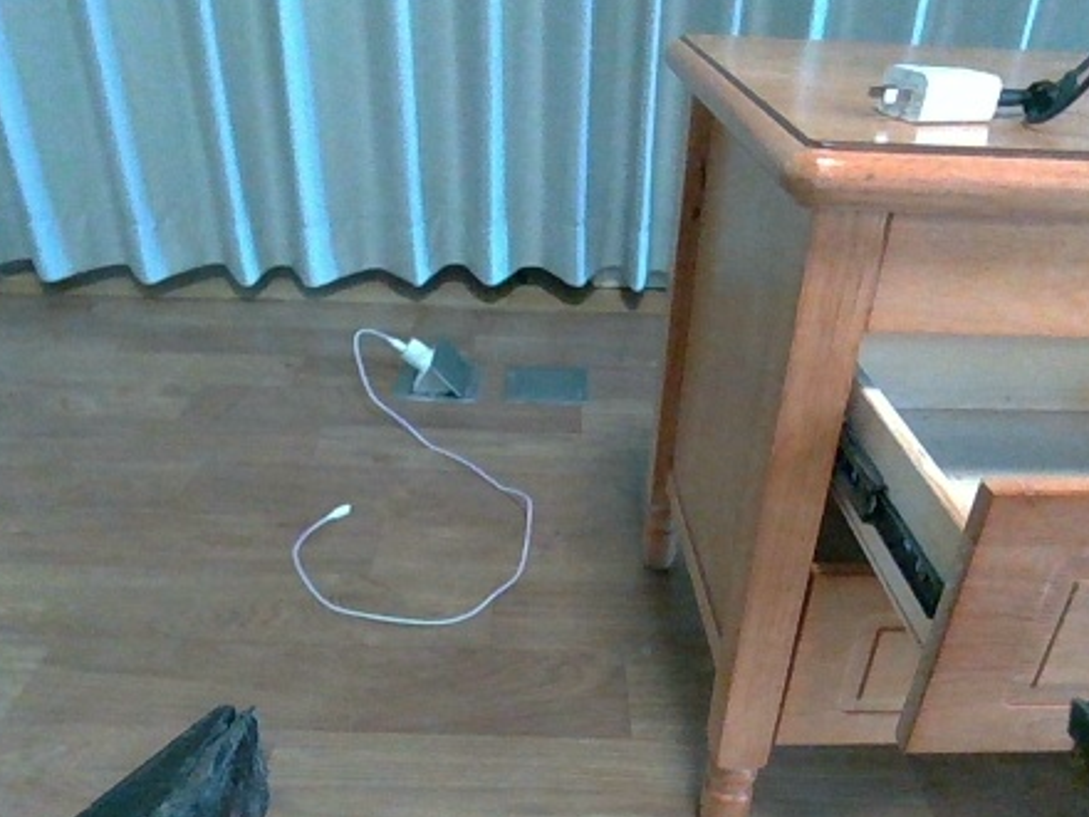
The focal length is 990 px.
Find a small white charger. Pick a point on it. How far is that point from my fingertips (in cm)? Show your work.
Where the fingertips would meet: pixel (642, 756), depth: about 10.2 cm
Small white charger: pixel (916, 95), depth: about 49.8 cm
Ahead = object depth - fingertip depth = 49.8 - 10.2 = 39.6 cm
Right of the fingertips: about 17.4 cm
Down from the fingertips: about -25.1 cm
Distance = sqrt(ahead^2 + right^2 + down^2) = sqrt(39.6^2 + 17.4^2 + (-25.1)^2) = 50.0 cm
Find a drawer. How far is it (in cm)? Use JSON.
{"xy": [1082, 516], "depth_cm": 38.8}
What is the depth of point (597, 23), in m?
1.553
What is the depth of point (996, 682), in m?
0.439
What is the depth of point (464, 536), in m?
1.118
